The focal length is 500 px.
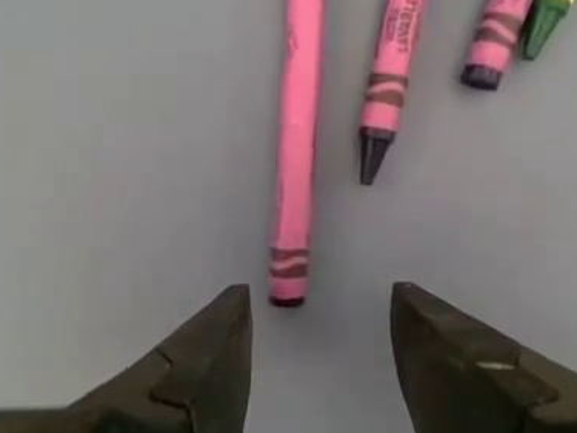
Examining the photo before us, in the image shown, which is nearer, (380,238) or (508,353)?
(508,353)

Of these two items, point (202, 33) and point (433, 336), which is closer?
point (433, 336)

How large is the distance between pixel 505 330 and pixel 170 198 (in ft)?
0.280

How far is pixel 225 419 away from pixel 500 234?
0.078 m

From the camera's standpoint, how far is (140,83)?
11.4 cm

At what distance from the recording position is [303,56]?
0.105m

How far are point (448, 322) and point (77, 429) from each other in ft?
0.215

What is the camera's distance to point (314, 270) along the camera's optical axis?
118mm

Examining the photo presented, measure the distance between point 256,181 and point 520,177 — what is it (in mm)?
61

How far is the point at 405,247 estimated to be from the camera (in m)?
0.118

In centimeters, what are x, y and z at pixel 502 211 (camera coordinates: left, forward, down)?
(-5.0, 11.7, -0.1)

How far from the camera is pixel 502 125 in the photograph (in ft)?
0.380

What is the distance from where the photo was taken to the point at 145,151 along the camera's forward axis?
0.115 metres

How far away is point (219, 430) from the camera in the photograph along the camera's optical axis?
0.231 feet

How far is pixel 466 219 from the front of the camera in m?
0.117

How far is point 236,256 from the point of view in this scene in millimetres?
117

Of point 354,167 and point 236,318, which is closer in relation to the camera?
point 236,318

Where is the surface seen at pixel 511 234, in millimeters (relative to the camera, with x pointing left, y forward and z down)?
(-52, 118, 4)

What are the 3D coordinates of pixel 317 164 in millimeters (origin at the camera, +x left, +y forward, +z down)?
(-7, 116, -12)

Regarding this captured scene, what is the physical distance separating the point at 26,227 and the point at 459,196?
10.2 centimetres
